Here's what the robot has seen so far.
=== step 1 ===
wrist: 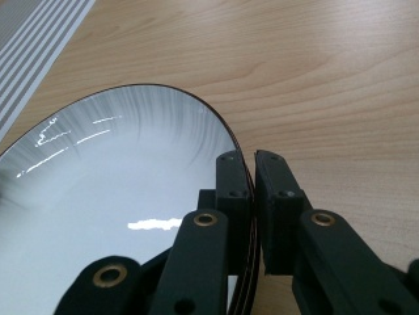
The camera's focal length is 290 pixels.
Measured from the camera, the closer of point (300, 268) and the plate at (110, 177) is point (300, 268).
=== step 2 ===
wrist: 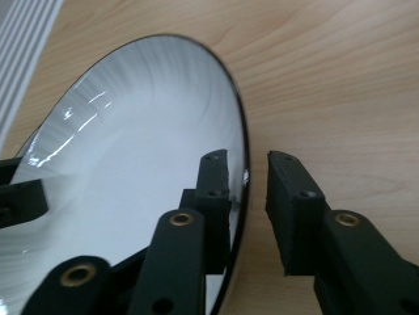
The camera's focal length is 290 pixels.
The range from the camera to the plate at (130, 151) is 18.6cm.
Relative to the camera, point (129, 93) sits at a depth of 18.8cm.
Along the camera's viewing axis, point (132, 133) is 18.8cm out.
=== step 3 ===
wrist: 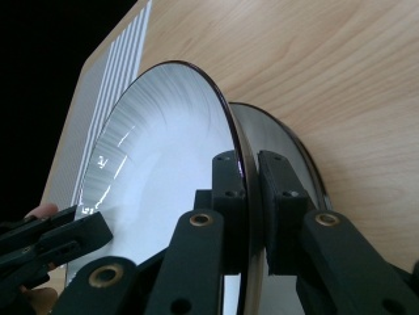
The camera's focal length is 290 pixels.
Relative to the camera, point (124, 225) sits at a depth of 20.4cm.
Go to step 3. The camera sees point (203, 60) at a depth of 30.6cm.
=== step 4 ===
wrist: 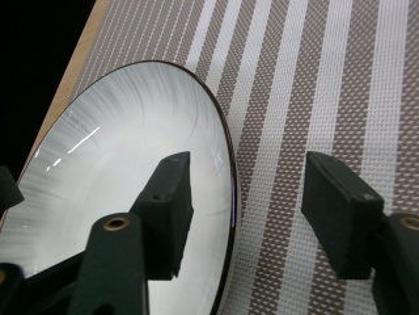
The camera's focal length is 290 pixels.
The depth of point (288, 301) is 10.3cm.
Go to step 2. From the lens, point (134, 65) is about 18.2cm away.
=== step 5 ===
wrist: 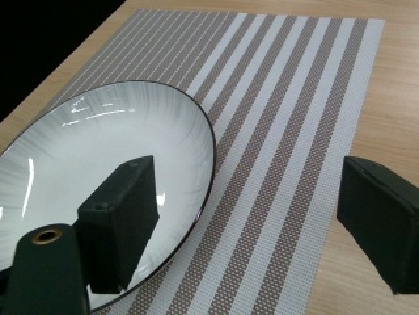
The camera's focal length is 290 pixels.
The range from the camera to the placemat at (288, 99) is 23.0cm.
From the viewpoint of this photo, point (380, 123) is 19.6cm away.
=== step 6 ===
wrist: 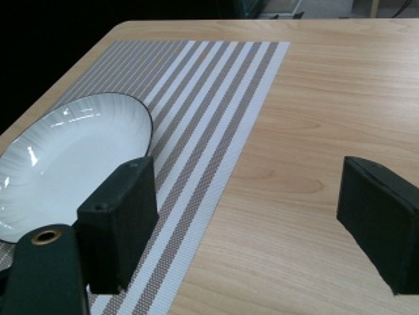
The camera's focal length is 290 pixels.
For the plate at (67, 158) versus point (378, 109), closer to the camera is point (378, 109).
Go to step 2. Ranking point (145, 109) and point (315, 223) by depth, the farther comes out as point (145, 109).
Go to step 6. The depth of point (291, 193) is 22.8cm.
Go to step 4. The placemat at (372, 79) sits 11.1cm from the camera.
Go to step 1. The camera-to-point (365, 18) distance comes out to 19.7cm.
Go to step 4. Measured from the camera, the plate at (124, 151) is 18.6cm away.
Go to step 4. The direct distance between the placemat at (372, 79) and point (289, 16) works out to 6.2cm.
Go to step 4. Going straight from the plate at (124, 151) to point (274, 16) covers 12.1cm.
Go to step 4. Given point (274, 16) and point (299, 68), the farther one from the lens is point (274, 16).
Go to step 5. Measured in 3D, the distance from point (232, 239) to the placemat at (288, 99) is 12.3cm.
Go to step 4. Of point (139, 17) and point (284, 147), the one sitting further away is point (139, 17).
